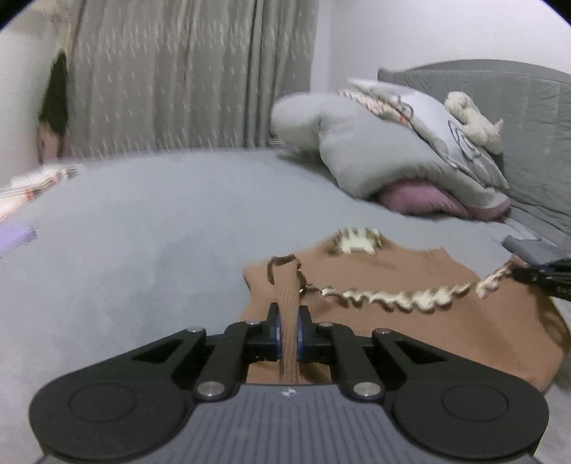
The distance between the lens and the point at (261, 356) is 10 cm.
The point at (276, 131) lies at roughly 111 cm from the camera.
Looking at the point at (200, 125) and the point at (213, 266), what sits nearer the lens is the point at (213, 266).
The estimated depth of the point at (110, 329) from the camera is 21 cm.
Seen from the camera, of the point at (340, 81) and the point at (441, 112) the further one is the point at (340, 81).
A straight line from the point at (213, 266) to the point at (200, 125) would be 209 cm long.
